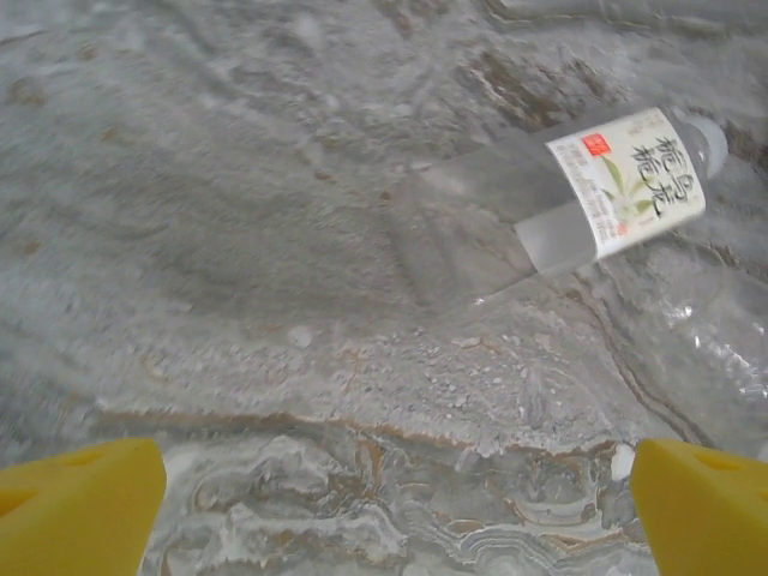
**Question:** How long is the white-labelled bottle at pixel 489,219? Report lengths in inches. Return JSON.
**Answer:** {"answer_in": 7.6}

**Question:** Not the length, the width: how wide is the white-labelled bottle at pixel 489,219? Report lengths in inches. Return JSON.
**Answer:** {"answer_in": 2.6}

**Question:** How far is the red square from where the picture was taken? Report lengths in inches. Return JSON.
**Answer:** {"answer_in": 8.8}

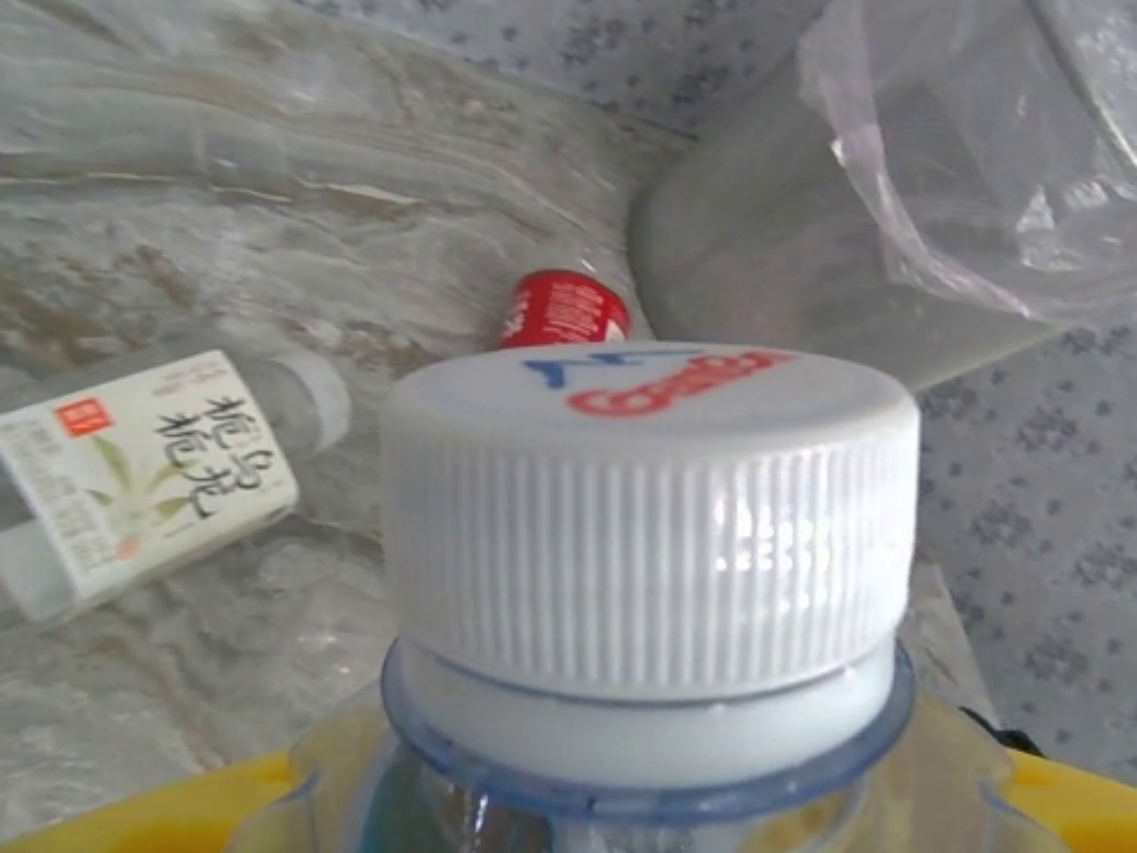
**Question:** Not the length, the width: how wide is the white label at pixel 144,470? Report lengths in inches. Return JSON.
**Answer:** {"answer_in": 3.1}

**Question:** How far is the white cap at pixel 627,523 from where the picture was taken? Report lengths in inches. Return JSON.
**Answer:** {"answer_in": 2.4}

